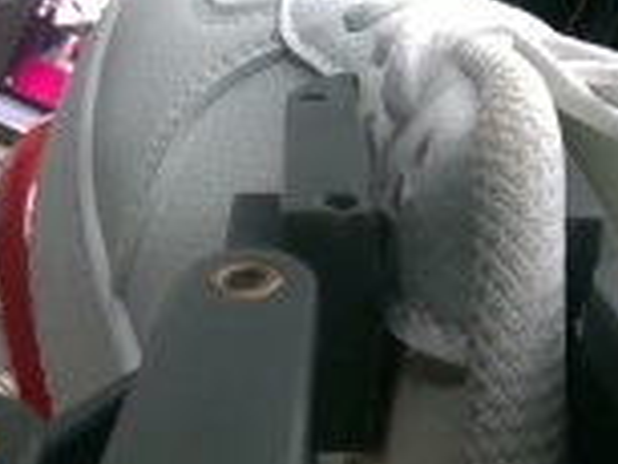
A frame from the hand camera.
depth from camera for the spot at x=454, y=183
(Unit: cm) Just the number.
9.2
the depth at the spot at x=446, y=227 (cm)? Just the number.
9.1
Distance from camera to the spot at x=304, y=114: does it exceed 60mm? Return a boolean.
True
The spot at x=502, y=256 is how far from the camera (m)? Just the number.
0.084
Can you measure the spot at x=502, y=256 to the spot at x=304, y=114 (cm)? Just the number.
3.8
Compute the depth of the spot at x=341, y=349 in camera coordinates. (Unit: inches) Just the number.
3.5
